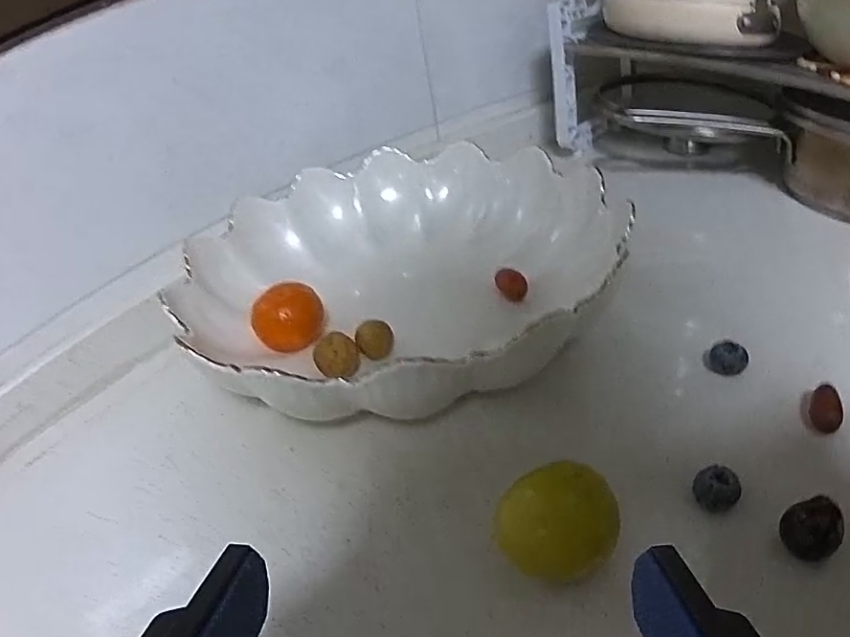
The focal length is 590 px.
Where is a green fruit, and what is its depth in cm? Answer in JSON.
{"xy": [559, 518], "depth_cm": 21.0}
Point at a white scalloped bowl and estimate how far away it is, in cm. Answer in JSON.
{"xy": [405, 242], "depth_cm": 44.1}
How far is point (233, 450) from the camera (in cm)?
31.6
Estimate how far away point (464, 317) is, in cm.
36.7
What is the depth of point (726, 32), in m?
0.393
